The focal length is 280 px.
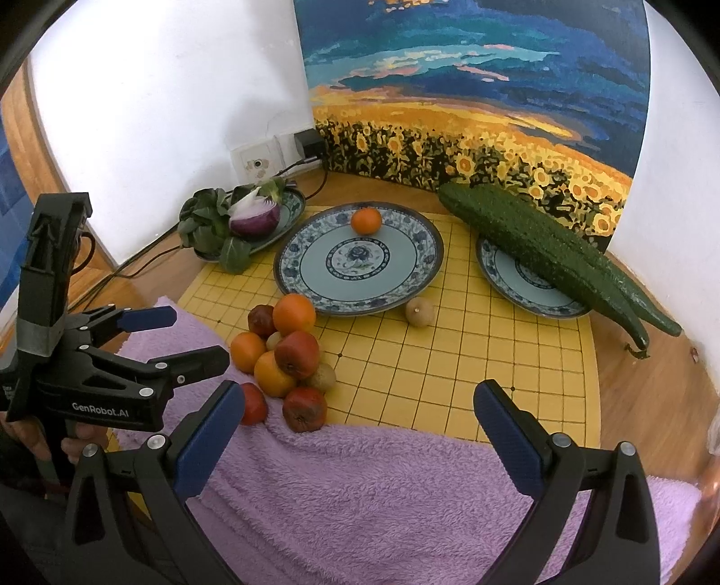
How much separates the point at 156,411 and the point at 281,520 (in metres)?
0.114

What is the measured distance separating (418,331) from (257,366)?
0.135 m

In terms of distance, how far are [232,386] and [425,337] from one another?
0.168 m

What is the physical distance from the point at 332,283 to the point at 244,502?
21.2cm

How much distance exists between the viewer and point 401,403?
193 millimetres

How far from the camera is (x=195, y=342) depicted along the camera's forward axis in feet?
0.806

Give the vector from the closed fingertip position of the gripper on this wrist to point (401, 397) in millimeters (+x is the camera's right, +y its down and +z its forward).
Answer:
(29, 35, 67)

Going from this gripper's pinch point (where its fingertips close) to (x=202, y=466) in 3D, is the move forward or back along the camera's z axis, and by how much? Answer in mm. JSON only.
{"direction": "back", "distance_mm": 65}

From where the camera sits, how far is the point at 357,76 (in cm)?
30.6

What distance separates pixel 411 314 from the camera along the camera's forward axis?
0.224 meters

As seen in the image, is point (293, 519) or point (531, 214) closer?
point (293, 519)

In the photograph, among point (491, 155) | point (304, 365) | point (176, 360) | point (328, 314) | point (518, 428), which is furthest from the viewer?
point (491, 155)

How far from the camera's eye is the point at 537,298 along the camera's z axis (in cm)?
22.8

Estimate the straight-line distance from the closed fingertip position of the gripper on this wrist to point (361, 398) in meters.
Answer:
0.080

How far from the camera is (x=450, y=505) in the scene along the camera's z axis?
131 millimetres

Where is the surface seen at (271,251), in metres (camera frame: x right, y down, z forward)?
(-0.113, -0.063, 0.332)

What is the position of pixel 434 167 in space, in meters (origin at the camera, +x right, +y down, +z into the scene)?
(0.105, -0.192, 0.352)

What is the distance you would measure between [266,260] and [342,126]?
0.264 m

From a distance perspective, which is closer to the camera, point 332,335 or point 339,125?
point 332,335

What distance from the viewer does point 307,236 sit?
0.322 meters

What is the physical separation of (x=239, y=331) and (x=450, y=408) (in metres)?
0.206

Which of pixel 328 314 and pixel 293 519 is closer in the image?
pixel 293 519

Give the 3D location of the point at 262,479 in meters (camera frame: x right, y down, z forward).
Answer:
(-0.068, 0.122, 0.154)

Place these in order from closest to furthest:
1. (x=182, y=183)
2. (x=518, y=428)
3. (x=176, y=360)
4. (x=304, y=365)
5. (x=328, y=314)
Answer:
(x=518, y=428), (x=176, y=360), (x=304, y=365), (x=328, y=314), (x=182, y=183)

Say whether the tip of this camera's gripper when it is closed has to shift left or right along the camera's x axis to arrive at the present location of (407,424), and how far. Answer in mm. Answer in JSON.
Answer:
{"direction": "right", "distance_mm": 32}

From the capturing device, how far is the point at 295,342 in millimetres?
183

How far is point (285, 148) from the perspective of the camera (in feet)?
1.453
